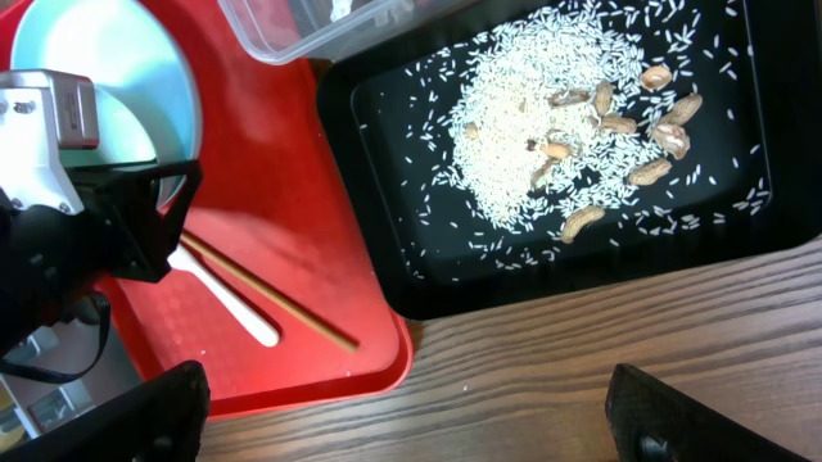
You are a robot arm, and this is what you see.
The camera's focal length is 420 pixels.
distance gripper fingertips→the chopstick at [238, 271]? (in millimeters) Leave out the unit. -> 317
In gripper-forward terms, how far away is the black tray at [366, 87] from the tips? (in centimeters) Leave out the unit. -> 24.6
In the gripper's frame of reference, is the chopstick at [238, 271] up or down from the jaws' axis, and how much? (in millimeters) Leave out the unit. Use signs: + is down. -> 117
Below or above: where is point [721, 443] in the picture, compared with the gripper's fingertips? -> Below.
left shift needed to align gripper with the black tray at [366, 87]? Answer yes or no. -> Yes.
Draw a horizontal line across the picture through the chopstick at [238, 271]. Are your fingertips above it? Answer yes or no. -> No.
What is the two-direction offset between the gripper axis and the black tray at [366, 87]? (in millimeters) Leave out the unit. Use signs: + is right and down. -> -31, -40
